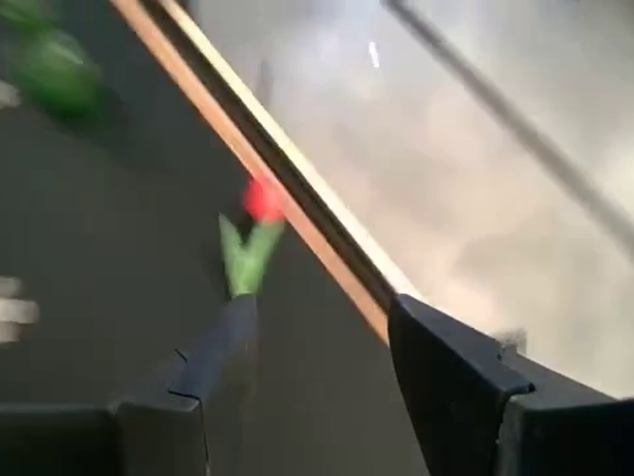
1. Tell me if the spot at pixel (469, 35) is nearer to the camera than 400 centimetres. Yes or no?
Yes
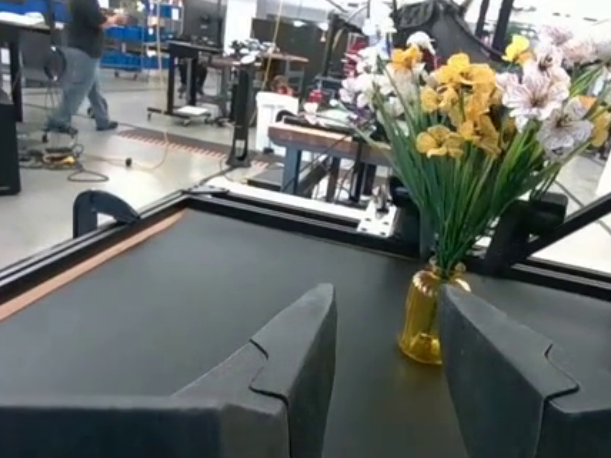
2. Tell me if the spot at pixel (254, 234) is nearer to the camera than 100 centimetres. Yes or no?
Yes
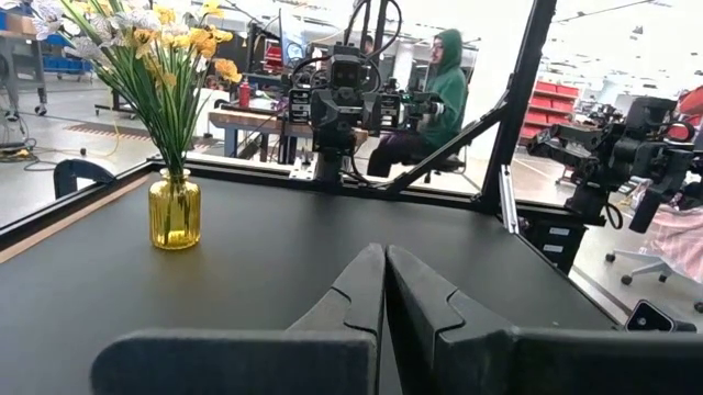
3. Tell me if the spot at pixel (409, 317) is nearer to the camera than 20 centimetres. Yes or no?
Yes
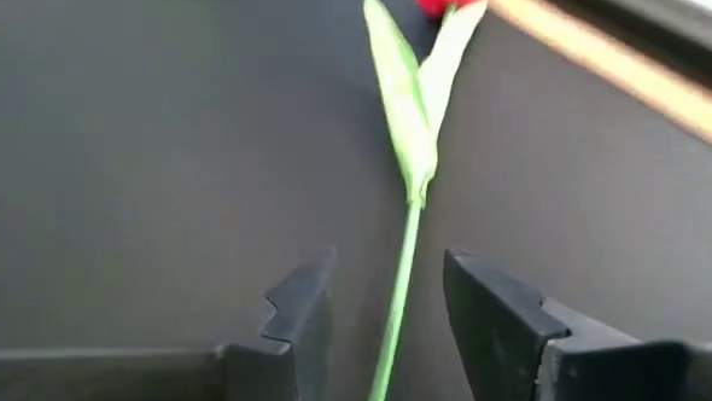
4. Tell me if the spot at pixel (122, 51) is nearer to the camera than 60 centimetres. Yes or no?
Yes
